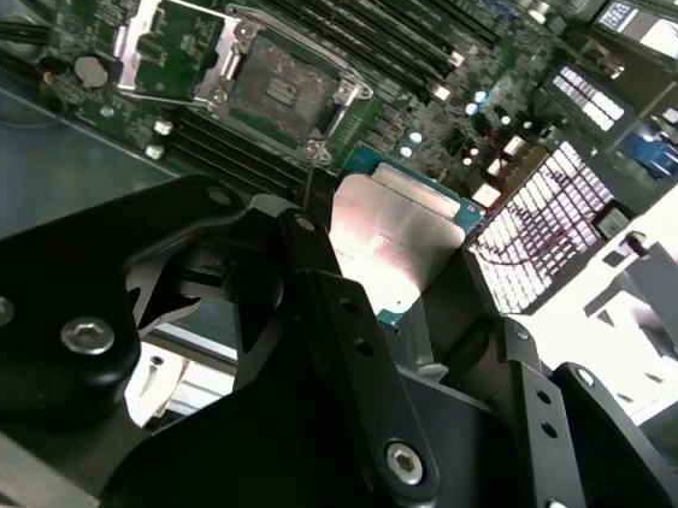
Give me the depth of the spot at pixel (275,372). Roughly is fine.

8 cm from the camera.

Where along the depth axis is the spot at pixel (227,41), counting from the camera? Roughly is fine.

29 cm.

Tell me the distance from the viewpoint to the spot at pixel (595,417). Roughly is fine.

The camera is 10 cm from the spot at pixel (595,417).

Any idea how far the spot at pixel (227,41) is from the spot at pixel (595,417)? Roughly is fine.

The distance is about 28 cm.

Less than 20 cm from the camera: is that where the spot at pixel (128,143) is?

no

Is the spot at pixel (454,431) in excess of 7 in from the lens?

no

